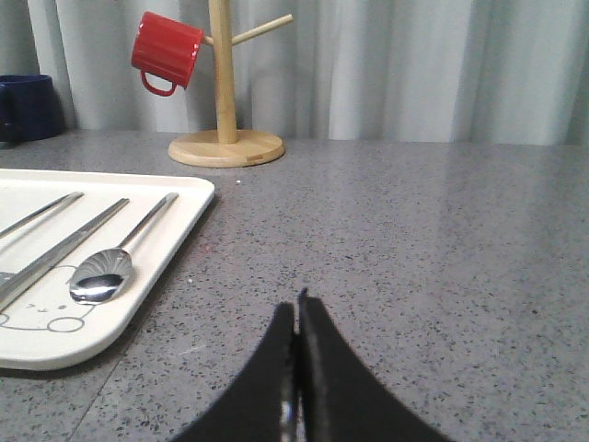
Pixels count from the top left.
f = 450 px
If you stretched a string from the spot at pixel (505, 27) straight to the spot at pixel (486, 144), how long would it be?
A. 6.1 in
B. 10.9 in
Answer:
A. 6.1 in
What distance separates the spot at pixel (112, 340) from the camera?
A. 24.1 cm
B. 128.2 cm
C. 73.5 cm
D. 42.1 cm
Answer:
A. 24.1 cm
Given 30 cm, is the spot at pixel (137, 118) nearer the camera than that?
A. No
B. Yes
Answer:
A. No
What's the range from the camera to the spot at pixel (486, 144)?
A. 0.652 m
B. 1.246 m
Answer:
A. 0.652 m
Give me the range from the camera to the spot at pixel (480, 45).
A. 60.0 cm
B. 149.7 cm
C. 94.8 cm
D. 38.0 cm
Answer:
A. 60.0 cm
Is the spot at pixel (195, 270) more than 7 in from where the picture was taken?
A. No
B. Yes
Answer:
B. Yes
